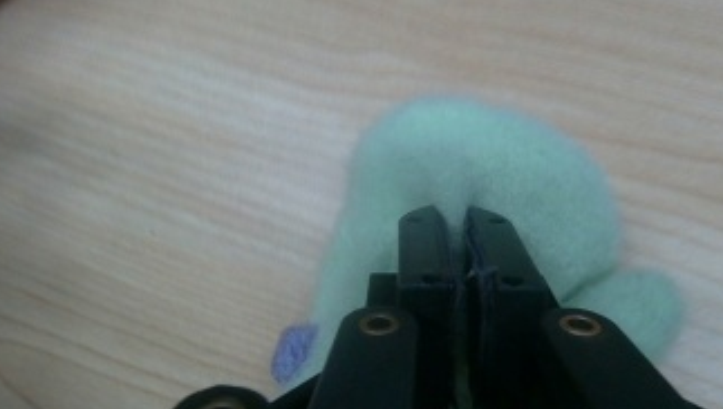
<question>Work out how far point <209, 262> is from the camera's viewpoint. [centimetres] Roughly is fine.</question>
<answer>14 cm, roughly.</answer>
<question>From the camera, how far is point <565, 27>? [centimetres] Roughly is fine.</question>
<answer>16 cm, roughly.</answer>
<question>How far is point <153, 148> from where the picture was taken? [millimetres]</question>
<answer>160 mm.</answer>
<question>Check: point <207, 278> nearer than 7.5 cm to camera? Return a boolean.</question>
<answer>False</answer>
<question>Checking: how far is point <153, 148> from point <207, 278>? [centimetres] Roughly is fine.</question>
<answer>I get 5 cm.</answer>
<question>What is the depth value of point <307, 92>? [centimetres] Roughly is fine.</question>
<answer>Maybe 16 cm.</answer>
